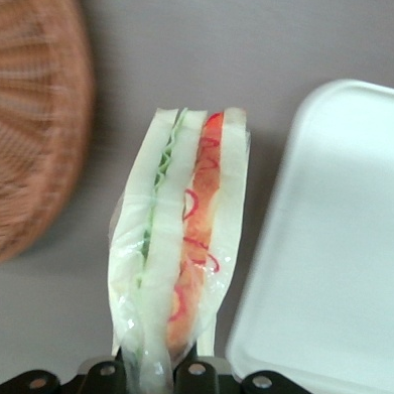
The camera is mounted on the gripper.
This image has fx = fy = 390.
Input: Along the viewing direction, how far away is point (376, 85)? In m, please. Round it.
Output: The camera is 0.27 m from point (376, 85).
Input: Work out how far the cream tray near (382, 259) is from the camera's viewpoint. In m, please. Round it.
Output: Its depth is about 0.31 m.
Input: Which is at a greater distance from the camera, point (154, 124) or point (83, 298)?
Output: Probably point (83, 298).
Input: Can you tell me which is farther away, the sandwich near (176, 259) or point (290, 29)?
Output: That's point (290, 29).
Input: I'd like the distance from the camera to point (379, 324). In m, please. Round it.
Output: Maybe 0.33 m.
